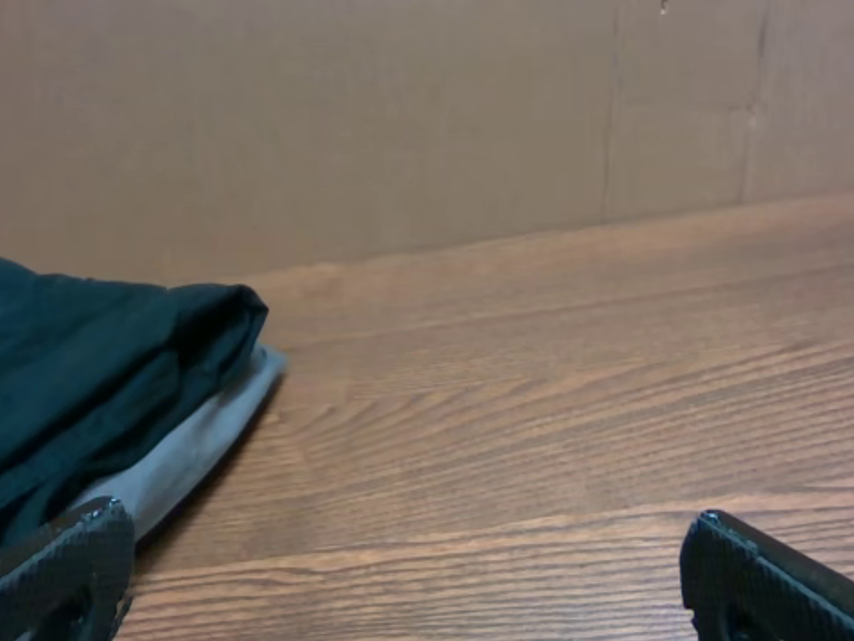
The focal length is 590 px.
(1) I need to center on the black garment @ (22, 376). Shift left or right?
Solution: left
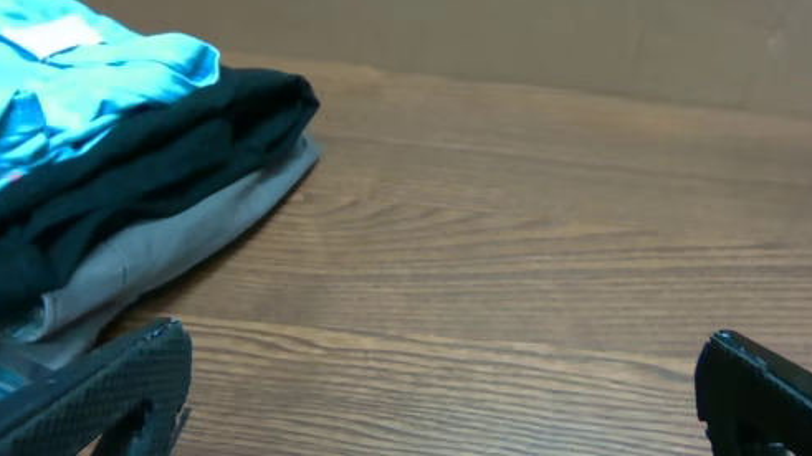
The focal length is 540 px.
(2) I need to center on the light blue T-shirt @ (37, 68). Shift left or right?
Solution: left
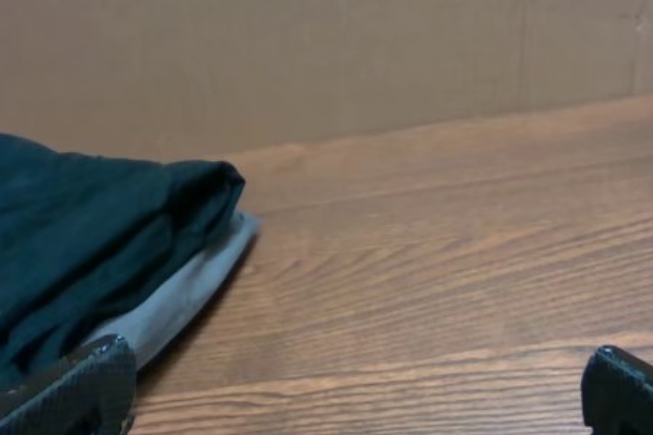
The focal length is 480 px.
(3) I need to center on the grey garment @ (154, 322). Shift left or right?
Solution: left
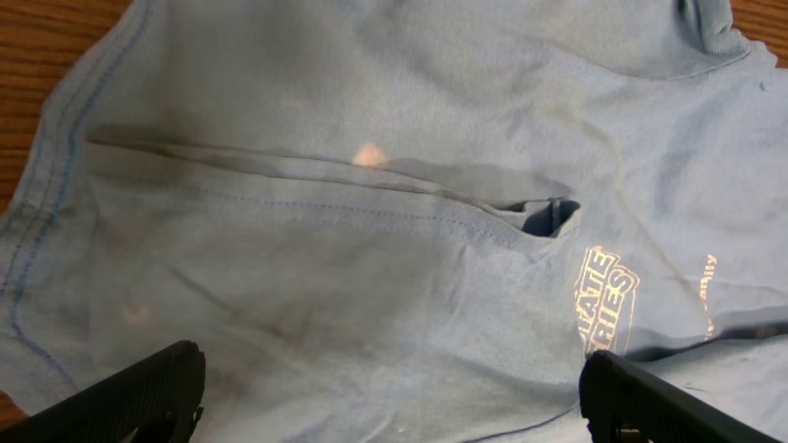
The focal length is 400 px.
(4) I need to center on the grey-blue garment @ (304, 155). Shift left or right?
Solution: left
